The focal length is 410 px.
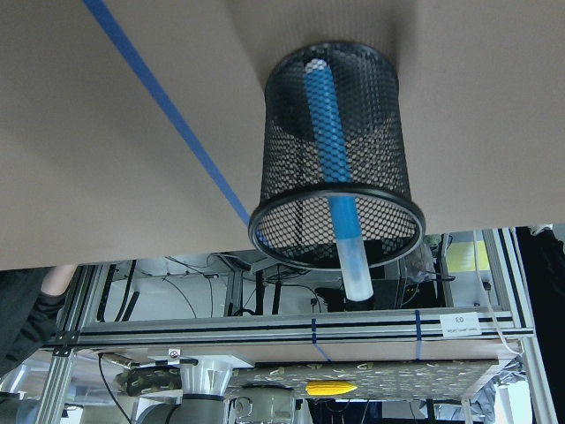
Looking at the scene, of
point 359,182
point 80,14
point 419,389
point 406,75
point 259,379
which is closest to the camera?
point 359,182

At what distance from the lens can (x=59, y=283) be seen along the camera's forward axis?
1115mm

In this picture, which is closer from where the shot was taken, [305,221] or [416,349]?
[305,221]

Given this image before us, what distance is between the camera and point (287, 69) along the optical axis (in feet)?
0.77

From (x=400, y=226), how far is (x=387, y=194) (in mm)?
58

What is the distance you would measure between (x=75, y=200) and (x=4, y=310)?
0.87 m

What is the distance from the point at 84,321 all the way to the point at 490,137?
1222 millimetres

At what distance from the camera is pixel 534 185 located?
0.34m

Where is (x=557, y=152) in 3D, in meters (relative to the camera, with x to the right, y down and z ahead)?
(0.205, -0.043, 0.303)

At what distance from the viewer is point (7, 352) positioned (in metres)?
1.07

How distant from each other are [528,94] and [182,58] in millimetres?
215

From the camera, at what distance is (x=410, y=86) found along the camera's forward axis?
252mm

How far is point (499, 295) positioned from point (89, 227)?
0.90 m

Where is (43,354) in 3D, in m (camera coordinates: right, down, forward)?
(-0.726, 0.438, 1.233)

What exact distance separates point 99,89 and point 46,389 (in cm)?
117.3

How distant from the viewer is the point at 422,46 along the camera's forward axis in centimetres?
22.7

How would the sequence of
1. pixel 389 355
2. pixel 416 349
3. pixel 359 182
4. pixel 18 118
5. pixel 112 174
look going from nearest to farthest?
pixel 359 182
pixel 18 118
pixel 112 174
pixel 416 349
pixel 389 355

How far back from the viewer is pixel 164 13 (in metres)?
0.21

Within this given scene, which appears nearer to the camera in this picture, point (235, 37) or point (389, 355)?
point (235, 37)

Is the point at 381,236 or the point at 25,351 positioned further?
the point at 25,351

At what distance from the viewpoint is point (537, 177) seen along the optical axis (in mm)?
331

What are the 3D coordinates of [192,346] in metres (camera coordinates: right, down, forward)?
(-0.237, 0.359, 1.074)

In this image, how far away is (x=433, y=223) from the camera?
40.5cm
